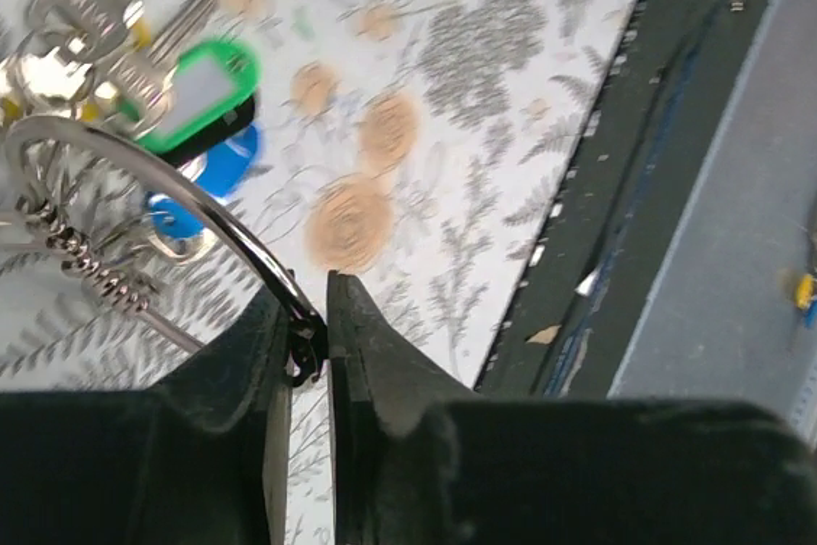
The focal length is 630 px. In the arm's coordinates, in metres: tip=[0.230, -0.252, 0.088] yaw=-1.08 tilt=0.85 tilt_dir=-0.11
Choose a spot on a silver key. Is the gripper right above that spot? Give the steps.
Silver key: at (87, 0)
Going straight down, the gripper lands at: (199, 226)
Error right in the image ≈ -0.032 m
Error up in the image ≈ 0.072 m
Image right, in the arm's axes = (cos(yaw), sin(yaw)) = (cos(-1.08), sin(-1.08)) = (0.471, -0.882)
Image up, in the arm's axes = (-sin(yaw), cos(yaw)) = (0.882, 0.471)
Move = error right · image right + error up · image up = -0.032 · (0.471, -0.882) + 0.072 · (0.882, 0.471) = (0.048, 0.062) m
Target = tip + move = (0.230, -0.252) + (0.048, 0.062) = (0.278, -0.190) m
Distance to move = √(0.048² + 0.062²) = 0.078 m
Lined up (within 0.02 m)? 0.078 ≥ 0.02, so no
